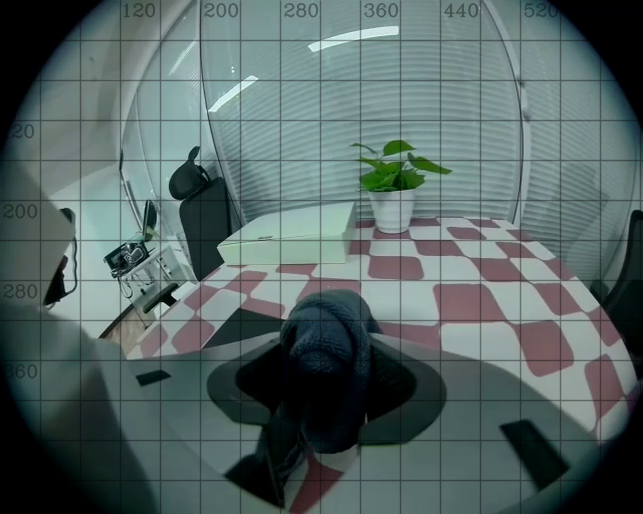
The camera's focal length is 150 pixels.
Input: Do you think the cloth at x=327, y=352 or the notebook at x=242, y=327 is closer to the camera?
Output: the cloth
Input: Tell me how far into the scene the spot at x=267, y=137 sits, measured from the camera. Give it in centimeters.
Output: 43.3 centimetres
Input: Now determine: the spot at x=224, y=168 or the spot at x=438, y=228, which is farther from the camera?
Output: the spot at x=224, y=168
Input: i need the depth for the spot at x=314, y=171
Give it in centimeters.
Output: 45.5 centimetres
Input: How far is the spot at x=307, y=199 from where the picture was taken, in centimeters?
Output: 51.5 centimetres
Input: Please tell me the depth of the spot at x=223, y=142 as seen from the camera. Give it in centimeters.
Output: 48.6 centimetres
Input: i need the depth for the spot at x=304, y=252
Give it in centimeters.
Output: 27.0 centimetres
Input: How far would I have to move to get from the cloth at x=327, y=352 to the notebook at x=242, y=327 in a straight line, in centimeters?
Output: 13.6 centimetres
